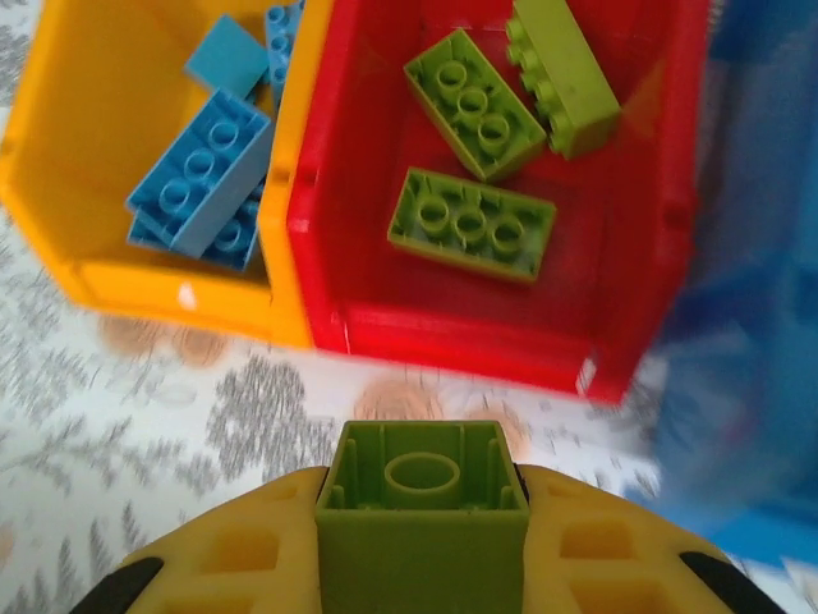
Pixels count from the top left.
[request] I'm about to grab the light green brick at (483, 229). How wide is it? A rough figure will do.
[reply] 3 centimetres
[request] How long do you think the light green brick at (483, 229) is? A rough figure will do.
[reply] 6 centimetres
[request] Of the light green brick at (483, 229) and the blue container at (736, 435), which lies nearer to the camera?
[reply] the blue container
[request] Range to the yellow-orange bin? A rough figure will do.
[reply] 22 centimetres
